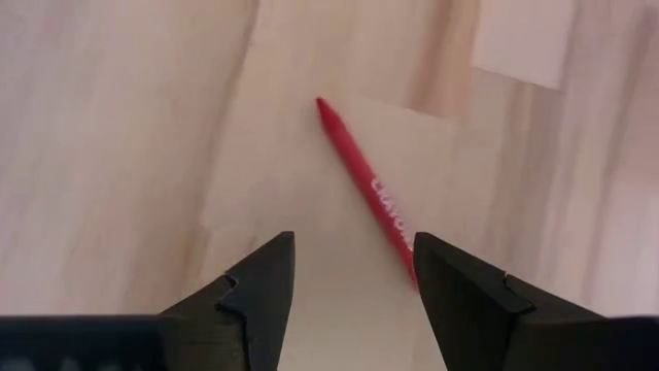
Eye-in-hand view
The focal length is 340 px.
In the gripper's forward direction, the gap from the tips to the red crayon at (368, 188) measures 2.9 centimeters.
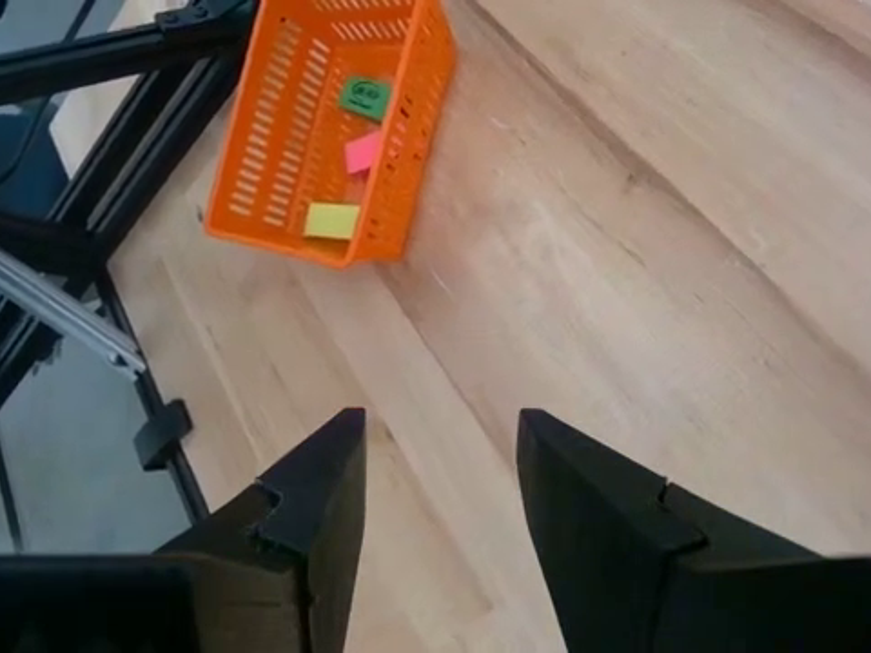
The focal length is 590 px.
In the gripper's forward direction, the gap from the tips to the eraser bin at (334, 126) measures 29.2 centimeters.
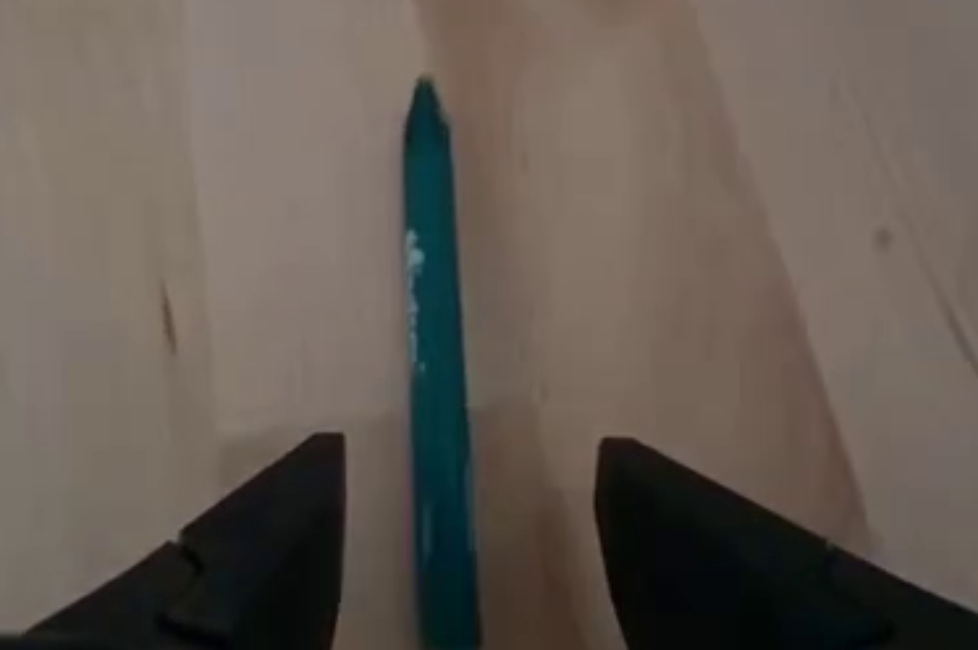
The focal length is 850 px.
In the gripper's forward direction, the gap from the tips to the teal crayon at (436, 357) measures 2.4 centimeters.
